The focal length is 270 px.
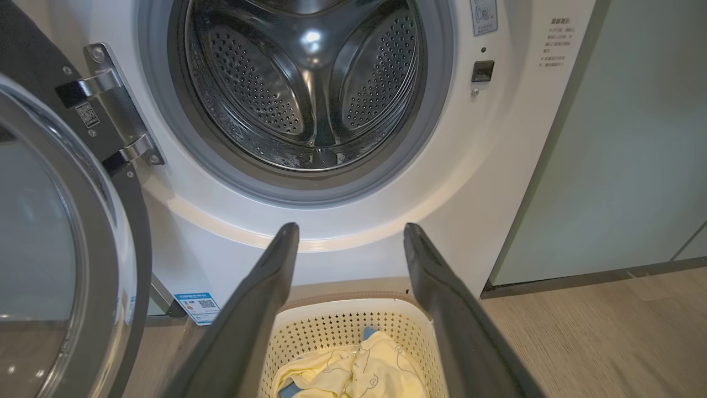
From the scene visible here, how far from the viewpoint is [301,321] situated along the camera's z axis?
47.3 cm

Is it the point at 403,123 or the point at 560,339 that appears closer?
the point at 403,123

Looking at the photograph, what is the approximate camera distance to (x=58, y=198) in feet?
0.69

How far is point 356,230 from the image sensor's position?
1.406ft

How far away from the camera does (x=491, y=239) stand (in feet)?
1.45

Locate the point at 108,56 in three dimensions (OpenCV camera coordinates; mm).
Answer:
(-243, -137, 255)

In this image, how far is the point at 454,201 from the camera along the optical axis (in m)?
0.38

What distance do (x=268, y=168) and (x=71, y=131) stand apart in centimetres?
22.6

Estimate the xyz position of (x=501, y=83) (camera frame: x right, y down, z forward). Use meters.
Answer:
(0.165, -0.122, 0.296)

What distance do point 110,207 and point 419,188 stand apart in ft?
1.09

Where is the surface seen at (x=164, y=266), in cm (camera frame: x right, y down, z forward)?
(-30.7, 11.8, 43.5)

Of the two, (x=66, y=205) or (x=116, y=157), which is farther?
(x=116, y=157)

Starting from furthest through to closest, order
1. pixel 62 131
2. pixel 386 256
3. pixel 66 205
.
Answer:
pixel 386 256
pixel 66 205
pixel 62 131

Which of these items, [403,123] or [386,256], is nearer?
[403,123]

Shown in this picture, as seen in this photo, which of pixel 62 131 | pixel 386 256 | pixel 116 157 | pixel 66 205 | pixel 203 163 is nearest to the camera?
pixel 62 131

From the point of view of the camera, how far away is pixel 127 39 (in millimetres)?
248

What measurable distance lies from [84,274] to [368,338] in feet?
1.36

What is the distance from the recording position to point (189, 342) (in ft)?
1.86

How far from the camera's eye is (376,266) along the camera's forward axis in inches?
18.39

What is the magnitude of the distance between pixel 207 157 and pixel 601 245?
2.191 ft

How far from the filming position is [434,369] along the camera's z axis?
39.6 centimetres

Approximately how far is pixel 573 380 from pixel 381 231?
0.44 metres

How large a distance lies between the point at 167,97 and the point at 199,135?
2.02 inches
